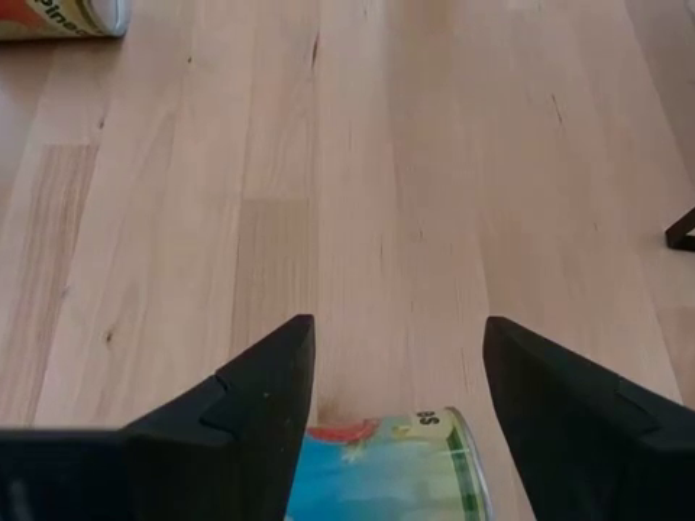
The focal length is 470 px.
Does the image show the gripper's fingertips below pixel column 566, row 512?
No.
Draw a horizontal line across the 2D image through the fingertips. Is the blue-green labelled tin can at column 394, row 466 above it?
No.
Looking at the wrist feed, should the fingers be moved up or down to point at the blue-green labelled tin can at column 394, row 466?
Down.
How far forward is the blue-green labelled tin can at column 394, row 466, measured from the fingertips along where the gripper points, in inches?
1.5 inches.
